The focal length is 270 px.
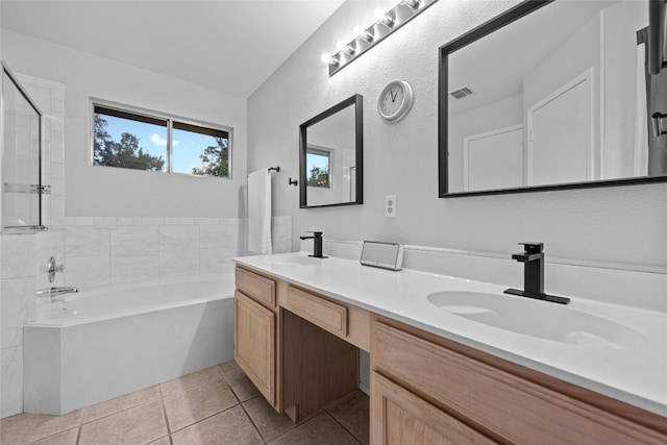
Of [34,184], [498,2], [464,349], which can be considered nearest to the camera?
[464,349]

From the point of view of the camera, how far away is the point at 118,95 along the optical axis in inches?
94.6

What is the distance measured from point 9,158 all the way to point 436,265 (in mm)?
2441

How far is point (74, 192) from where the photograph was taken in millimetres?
2229

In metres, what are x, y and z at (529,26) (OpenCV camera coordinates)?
(0.68, -0.67, 0.94)

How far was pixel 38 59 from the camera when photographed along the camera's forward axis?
2.08 metres

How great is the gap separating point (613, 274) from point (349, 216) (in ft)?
3.82

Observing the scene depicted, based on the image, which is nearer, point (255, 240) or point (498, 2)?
point (498, 2)

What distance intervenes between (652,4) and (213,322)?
7.95 feet

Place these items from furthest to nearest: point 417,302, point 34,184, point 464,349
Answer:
point 34,184 > point 417,302 > point 464,349

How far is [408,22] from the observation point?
1336mm

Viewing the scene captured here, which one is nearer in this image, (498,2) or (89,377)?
(498,2)

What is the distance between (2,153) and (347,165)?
1.89 meters

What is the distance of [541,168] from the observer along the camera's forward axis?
0.91 metres

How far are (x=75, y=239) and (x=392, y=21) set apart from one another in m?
2.78

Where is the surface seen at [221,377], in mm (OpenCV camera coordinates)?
(-752, 1043, 1837)

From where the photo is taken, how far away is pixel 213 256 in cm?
285

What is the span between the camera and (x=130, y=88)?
8.05 feet

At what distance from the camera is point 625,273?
0.74m

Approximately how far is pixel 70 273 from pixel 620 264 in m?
3.23

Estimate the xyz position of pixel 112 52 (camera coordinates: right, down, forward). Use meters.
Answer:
(-1.83, -1.40, 2.26)

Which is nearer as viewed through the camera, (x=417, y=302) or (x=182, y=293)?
(x=417, y=302)

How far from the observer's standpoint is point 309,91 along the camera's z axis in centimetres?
208
